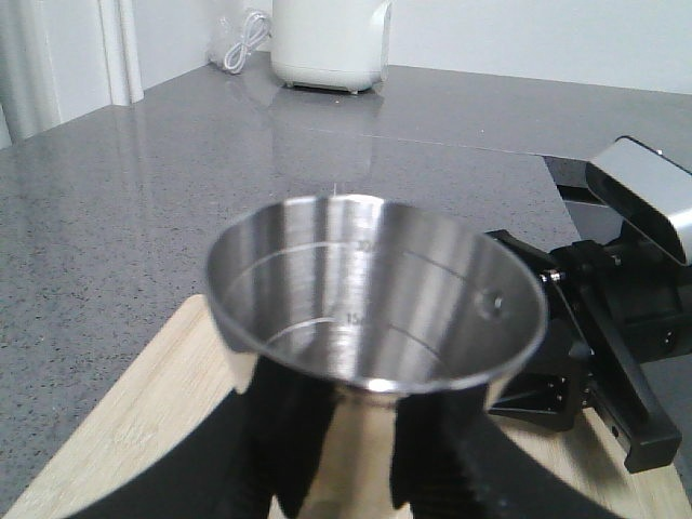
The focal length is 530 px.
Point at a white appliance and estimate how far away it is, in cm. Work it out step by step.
Location: (330, 43)
Endpoints: (271, 46), (387, 46)
Size in the image = 387 − 271 = 116 px
Actual size ≈ 20.6 cm
Depth = focal length × actual size / size in the image = 530 × 20.6 / 116 = 94.1 cm
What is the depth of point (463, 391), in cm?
6.7
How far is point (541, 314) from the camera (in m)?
0.080
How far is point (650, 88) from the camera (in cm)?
119.9
